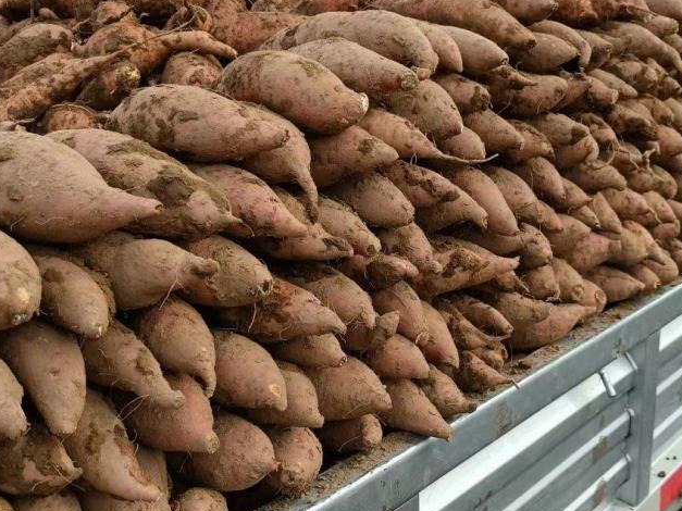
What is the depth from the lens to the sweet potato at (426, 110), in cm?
154.9
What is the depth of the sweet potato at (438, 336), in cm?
150.6
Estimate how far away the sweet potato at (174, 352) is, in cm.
112.0
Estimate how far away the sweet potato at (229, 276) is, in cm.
117.7
